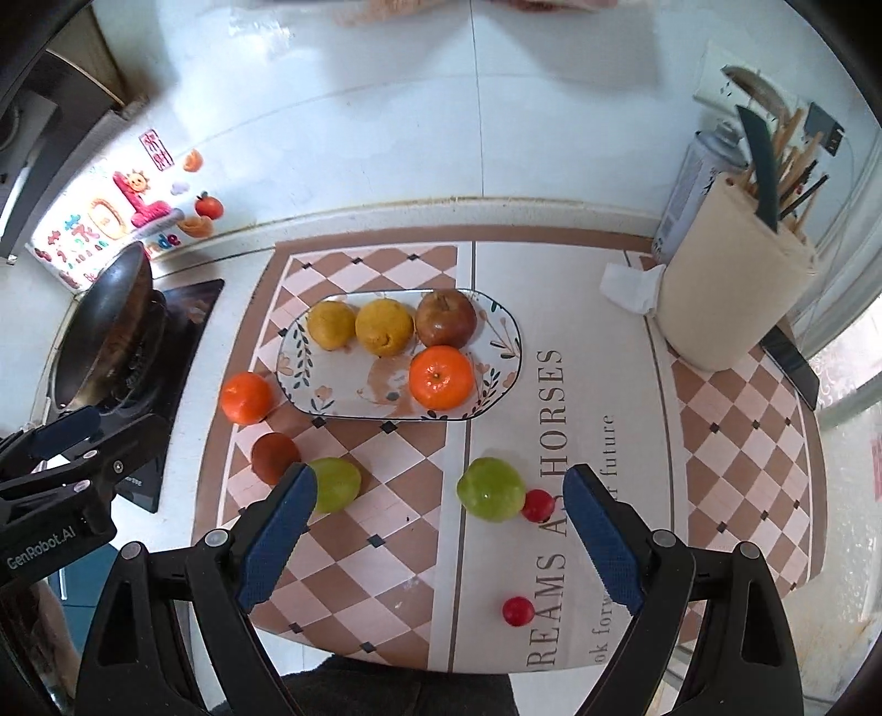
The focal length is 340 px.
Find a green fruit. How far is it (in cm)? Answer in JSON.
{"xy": [491, 488], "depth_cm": 27.1}
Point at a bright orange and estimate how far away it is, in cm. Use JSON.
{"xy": [246, 396], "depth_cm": 34.1}
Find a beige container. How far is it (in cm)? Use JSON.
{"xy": [721, 289], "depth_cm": 24.6}
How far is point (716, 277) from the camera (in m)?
0.246
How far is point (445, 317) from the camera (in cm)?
33.2
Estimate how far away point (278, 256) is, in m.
0.497
